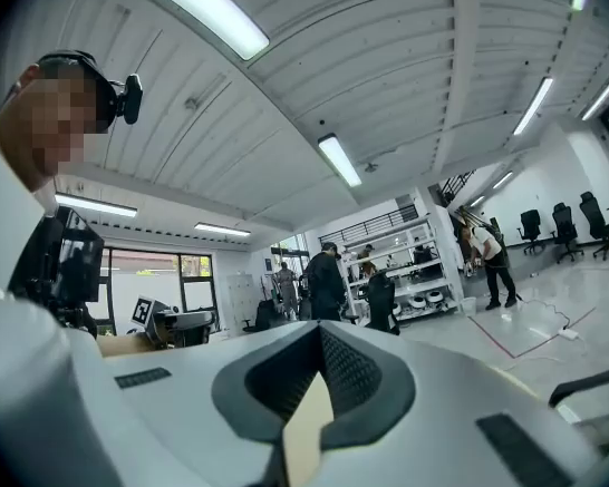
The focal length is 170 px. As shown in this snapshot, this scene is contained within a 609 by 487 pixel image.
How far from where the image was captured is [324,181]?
110.91 inches

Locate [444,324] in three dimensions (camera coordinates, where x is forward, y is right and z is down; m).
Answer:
(2.074, 2.248, 1.362)

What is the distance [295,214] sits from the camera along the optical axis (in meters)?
3.98

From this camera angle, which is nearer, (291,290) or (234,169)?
(234,169)

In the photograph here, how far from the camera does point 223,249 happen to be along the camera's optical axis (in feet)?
15.74

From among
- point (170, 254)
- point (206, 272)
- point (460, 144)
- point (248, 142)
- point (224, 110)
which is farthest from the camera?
point (206, 272)

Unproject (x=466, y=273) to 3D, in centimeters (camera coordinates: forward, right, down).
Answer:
(318.1, 411.4, 81.6)

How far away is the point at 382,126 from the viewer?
5.752 ft

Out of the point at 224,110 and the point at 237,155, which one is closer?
the point at 224,110

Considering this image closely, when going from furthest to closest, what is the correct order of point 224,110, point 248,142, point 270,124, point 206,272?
1. point 206,272
2. point 248,142
3. point 270,124
4. point 224,110

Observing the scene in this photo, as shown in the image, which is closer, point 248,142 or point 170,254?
point 248,142

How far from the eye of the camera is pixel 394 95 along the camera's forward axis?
130.1 centimetres

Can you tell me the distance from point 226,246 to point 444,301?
219.61 inches

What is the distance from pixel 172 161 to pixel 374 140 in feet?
8.66

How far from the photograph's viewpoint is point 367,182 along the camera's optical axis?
3.09m

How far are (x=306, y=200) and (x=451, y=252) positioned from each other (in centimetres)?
314.3

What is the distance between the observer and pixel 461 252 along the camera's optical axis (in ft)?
13.11

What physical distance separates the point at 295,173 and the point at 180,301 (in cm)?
407.7

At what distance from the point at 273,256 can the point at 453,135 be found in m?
5.86

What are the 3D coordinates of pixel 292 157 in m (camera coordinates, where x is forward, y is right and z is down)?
(2.122, -0.171, -1.160)

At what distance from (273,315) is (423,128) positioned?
19.206 feet

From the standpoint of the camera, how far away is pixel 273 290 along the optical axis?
546.7cm

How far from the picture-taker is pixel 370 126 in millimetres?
1745
